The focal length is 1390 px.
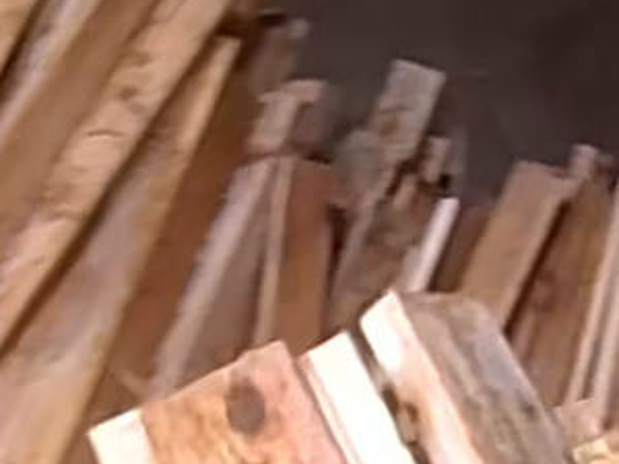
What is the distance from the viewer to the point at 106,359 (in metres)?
1.185

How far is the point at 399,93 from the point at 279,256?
267mm

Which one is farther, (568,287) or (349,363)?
(568,287)

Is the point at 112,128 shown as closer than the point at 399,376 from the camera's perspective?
No

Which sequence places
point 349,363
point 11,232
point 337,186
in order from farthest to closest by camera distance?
point 337,186 → point 11,232 → point 349,363

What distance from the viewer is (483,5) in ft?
7.646

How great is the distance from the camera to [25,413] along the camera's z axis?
1.170 meters

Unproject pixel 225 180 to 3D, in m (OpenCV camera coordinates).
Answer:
(-0.075, -0.047, 1.258)

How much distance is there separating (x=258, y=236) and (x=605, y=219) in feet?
1.198

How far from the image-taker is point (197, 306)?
1.223 m

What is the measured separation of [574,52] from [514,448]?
6.203 ft

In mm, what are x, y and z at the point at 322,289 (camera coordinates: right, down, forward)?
(13, 53, 1288)

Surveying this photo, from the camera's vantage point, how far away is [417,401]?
1.521 feet

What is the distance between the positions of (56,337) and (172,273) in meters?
0.112

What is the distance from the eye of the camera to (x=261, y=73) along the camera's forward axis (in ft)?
4.468

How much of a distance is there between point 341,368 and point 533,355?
0.905 m

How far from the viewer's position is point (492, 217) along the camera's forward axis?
4.472 ft

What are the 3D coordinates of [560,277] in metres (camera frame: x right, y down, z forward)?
(0.244, 0.044, 1.343)

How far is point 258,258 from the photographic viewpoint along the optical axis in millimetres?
1262

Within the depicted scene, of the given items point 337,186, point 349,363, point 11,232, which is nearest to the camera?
point 349,363

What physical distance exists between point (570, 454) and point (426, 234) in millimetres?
857

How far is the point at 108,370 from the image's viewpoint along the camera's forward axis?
3.885ft

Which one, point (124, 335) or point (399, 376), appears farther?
point (124, 335)
